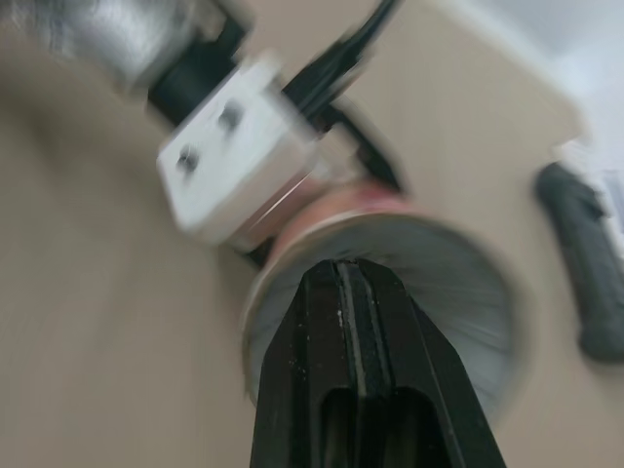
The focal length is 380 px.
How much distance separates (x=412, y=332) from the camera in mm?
66

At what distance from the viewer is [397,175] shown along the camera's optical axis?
0.192m

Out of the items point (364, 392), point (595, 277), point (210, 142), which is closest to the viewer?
point (364, 392)

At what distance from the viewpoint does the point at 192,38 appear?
0.154m

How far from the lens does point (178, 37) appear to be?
0.493ft

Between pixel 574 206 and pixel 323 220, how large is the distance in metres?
0.427

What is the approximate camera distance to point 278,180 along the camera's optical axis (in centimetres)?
11.6

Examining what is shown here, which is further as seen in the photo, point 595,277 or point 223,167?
point 595,277

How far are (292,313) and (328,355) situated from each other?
14 millimetres

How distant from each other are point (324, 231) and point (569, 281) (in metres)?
0.411

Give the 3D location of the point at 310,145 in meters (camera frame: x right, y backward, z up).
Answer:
(0.000, -0.117, 0.028)

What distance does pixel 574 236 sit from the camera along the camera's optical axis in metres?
0.400

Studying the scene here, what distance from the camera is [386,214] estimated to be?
0.288 ft

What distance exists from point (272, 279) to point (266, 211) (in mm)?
34

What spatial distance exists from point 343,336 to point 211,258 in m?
0.159

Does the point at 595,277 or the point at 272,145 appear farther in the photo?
the point at 595,277

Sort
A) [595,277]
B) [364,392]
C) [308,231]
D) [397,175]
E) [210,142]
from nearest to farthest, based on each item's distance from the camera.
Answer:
[364,392] → [308,231] → [210,142] → [397,175] → [595,277]

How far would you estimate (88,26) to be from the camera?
146 mm

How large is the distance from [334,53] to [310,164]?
0.133ft

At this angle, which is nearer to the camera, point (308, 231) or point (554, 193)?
point (308, 231)

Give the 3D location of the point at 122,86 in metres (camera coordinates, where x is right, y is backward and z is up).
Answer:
(-0.079, -0.158, 0.062)

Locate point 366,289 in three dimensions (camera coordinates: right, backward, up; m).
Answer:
(0.011, -0.076, -0.011)

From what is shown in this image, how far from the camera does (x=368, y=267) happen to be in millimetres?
84
